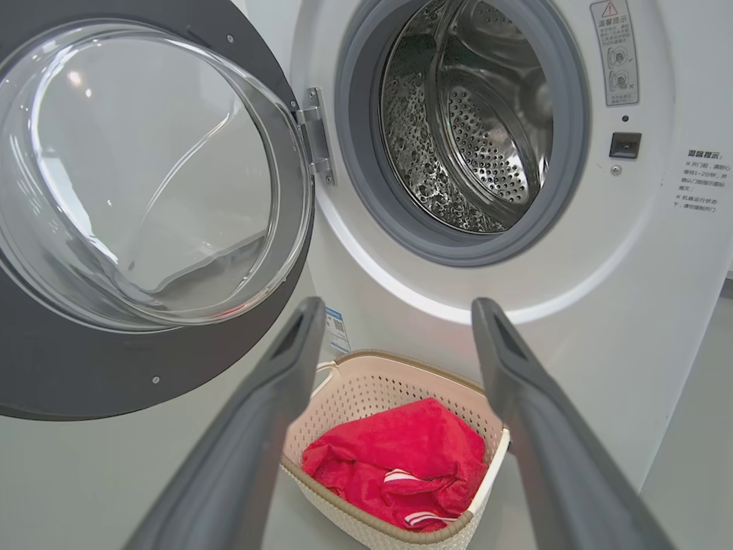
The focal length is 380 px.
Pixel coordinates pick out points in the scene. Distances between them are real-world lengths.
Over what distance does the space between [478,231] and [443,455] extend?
290mm

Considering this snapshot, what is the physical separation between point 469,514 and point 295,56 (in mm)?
568

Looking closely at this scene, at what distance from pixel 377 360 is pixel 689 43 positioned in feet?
1.567

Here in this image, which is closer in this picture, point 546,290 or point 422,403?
point 546,290

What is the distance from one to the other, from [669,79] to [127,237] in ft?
1.442

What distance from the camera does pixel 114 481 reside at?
0.599 m

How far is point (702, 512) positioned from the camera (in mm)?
426

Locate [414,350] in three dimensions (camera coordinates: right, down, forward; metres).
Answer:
(0.075, 0.117, 0.578)

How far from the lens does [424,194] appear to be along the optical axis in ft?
1.657

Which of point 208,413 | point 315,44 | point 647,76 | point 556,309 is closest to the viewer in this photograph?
point 647,76

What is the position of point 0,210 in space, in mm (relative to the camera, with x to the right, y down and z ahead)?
(-266, -47, 278)

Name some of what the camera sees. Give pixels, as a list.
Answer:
- dimpled steel drum [475,130]

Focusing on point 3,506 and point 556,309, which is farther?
point 3,506

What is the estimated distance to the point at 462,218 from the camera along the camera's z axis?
477 millimetres

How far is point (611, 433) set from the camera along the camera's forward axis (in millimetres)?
400

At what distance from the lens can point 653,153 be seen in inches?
11.42

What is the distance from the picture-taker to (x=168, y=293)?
0.347 metres

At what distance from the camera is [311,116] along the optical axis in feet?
1.692
